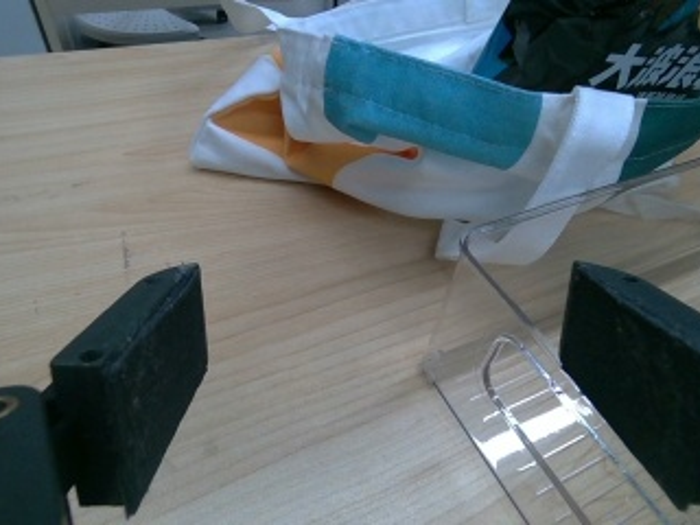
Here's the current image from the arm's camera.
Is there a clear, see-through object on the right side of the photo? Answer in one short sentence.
Yes, there is a clear plastic object on the right.
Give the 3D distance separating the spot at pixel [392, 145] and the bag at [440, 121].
roughly 35 mm
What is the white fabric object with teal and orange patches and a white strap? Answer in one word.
Bag
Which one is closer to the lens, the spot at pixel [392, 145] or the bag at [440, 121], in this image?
the bag at [440, 121]
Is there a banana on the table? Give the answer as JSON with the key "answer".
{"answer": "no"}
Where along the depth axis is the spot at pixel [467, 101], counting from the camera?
roughly 193 mm
